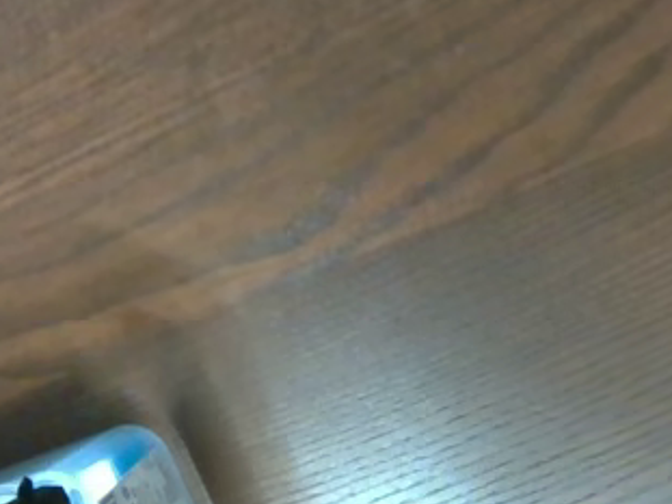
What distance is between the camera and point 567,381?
0.284m

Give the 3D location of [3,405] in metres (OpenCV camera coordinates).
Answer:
(-0.153, 0.072, 0.340)

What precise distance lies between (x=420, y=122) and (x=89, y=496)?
0.186m

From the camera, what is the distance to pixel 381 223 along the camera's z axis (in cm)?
29.4

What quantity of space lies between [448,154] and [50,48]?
0.571 ft

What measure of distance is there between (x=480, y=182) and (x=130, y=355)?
6.80 inches

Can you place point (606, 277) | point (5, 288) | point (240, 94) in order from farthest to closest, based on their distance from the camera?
1. point (5, 288)
2. point (240, 94)
3. point (606, 277)

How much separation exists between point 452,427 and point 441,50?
6.17 inches

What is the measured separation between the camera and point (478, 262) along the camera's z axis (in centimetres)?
28.7

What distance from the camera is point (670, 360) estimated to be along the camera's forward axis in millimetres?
274

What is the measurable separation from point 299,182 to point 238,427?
0.112 m

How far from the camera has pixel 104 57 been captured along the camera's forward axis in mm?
311

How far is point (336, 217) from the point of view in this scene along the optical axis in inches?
11.72

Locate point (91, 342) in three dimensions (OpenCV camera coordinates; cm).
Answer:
(-10.8, 4.1, 32.7)

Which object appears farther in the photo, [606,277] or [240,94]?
[240,94]

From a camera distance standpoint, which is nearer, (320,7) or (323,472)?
(320,7)

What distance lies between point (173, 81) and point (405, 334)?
5.64 inches

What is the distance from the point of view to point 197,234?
1.021 feet

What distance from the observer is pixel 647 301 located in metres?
0.274

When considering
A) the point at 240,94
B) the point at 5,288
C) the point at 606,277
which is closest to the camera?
the point at 606,277

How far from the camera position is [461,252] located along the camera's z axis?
288mm

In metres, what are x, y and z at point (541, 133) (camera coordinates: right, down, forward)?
(0.083, -0.048, 0.276)
